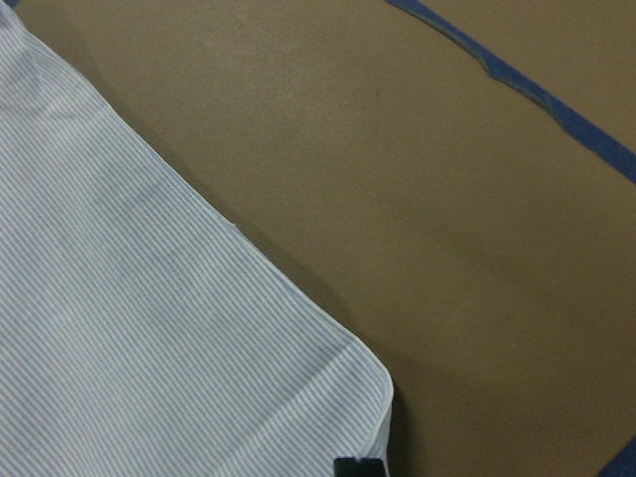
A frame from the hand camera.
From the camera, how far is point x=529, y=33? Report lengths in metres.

Estimated at 0.212m.

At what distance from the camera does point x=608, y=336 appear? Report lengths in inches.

7.1in, roughly.

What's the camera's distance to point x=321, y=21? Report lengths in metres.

I'd say 0.236m.

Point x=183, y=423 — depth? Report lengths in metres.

That's 0.205m.

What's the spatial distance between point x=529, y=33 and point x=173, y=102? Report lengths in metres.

~0.179m

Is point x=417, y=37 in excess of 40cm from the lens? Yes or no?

no

